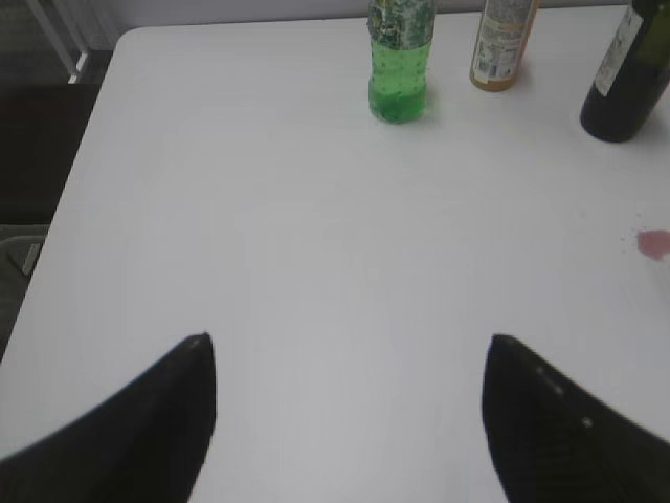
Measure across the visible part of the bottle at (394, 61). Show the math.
Real size: about 5.5 cm
Endpoints: (372, 61), (426, 61)
Apparent size = 426 - 372 = 54 px
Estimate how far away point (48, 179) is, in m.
0.88
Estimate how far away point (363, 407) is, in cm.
39.9
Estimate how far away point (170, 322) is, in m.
0.45
